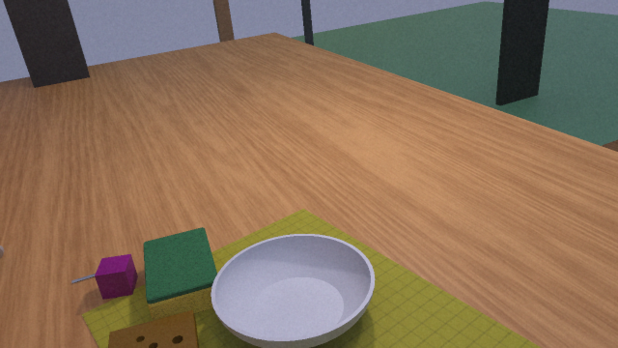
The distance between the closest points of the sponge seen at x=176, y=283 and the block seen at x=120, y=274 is 1.3 cm.
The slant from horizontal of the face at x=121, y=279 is 90°.
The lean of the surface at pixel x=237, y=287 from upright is 44°.
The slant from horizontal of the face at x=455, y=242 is 0°.
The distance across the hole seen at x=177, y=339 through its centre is 0.9 cm.
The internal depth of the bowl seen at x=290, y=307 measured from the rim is 3.2 cm.
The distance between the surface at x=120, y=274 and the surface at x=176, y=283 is 7.0 cm.
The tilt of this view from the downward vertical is 64°.
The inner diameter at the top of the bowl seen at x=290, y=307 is 13.9 cm.
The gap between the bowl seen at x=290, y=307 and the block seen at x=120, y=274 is 10.3 cm.
